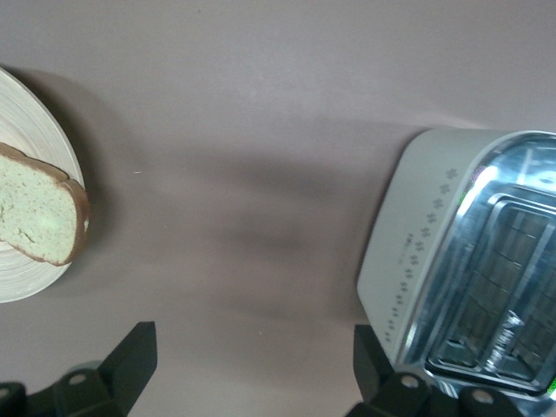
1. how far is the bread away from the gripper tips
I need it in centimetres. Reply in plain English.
Approximately 35.6 cm.
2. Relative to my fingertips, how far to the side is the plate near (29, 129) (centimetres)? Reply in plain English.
Approximately 27.9 cm to the left.
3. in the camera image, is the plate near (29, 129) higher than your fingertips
Yes.
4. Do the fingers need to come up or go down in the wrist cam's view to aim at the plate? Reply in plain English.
Shift up.
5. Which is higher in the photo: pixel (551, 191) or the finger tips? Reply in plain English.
Pixel (551, 191) is higher in the photo.
